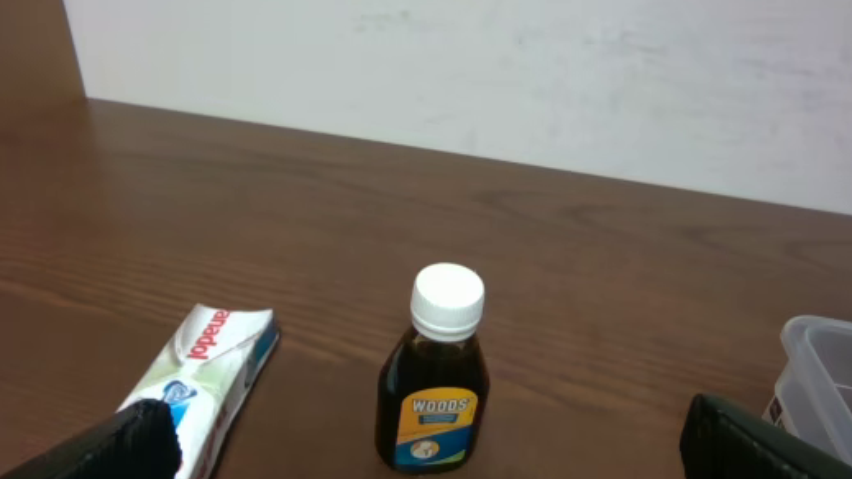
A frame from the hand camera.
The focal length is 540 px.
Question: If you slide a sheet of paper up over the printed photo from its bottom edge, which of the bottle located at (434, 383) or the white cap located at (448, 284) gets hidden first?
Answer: the bottle

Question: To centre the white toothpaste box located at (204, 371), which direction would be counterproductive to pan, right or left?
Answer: right

